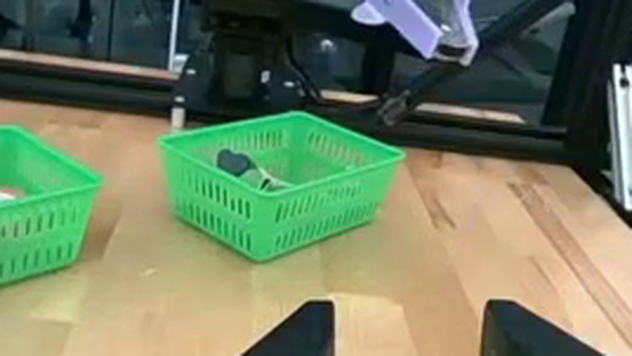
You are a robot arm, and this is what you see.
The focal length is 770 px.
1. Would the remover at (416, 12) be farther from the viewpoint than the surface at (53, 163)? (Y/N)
N
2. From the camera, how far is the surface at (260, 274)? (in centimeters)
49.1 cm
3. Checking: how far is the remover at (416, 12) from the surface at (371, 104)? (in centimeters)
45.4 cm
